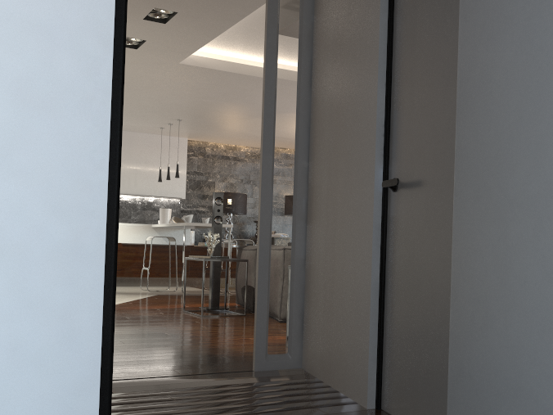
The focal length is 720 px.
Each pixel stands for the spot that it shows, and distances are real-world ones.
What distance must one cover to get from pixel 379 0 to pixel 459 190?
1489 mm

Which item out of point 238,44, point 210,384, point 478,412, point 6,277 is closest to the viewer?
point 6,277

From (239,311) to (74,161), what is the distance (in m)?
6.38

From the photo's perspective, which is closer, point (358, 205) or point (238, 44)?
point (358, 205)

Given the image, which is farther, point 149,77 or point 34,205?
point 149,77

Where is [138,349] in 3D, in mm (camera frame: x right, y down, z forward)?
(-878, 920, 4856)

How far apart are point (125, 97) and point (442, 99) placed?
741cm

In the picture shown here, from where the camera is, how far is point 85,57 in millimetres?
1550

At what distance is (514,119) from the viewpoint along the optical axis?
1.68 metres

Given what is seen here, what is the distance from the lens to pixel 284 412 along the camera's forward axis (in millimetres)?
3004

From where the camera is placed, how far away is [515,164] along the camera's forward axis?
1663 millimetres

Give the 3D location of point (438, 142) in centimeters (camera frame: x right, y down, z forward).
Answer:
(60, -24, 262)

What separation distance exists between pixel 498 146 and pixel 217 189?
38.1 feet

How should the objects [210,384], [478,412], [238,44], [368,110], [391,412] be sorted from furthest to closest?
[238,44] > [210,384] > [368,110] > [391,412] > [478,412]

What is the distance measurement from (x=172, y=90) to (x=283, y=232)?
203 inches

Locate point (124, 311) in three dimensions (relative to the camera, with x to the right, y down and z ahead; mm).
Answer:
(-1495, 1049, 7564)

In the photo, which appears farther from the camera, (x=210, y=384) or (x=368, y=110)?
(x=210, y=384)

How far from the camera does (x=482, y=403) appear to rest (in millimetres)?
1752

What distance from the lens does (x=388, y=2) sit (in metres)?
3.15

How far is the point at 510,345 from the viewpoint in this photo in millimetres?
1637

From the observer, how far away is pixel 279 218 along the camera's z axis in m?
4.12

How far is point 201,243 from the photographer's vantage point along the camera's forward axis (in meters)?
12.4

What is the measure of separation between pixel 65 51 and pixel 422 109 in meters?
1.59
